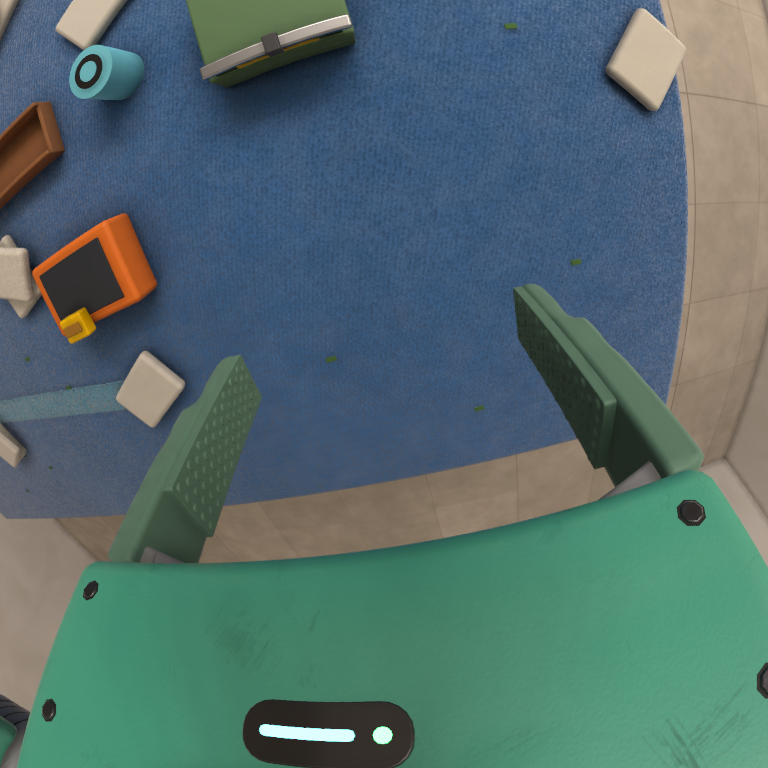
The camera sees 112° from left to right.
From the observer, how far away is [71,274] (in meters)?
0.402

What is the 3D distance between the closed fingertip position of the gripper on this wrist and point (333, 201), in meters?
0.361

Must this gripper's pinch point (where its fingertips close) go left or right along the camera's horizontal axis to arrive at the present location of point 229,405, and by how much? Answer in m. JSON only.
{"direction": "left", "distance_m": 0.051}

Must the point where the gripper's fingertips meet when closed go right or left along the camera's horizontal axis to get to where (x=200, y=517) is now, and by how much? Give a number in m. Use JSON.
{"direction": "left", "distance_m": 0.049}

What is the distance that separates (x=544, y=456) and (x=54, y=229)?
186.8cm

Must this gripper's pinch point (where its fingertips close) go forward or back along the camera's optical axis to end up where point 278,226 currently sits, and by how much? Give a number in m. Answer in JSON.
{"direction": "forward", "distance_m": 0.306}

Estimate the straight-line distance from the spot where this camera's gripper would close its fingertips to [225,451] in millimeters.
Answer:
67

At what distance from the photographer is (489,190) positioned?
429 mm

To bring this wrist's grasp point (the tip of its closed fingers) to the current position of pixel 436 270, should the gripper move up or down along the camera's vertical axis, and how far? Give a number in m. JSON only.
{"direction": "up", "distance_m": 0.132}

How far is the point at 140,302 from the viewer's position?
498 millimetres

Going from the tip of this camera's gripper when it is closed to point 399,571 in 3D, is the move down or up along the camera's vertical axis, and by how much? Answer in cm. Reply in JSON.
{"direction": "down", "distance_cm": 3.7}

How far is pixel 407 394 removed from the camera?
597 mm

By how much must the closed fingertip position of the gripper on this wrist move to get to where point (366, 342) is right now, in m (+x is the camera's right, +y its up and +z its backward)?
(-0.022, 0.044, -0.401)

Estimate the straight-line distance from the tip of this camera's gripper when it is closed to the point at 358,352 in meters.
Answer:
0.412

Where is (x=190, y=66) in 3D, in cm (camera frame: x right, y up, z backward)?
(-23.3, 38.3, -32.4)

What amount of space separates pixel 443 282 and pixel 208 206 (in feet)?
1.055

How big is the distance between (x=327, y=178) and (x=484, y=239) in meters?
0.209

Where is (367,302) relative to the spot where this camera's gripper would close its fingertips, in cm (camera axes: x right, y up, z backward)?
(-2.0, 9.3, -36.7)

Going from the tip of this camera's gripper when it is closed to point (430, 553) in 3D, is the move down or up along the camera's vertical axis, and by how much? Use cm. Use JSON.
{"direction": "down", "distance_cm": 3.6}

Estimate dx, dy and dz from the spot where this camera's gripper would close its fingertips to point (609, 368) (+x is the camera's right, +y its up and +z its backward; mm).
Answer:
(55, -11, 63)
